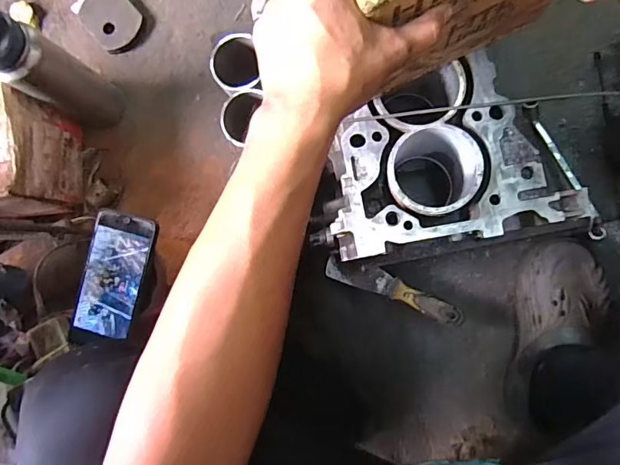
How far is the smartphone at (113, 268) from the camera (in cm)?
54.9
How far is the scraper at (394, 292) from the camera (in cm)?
64.9
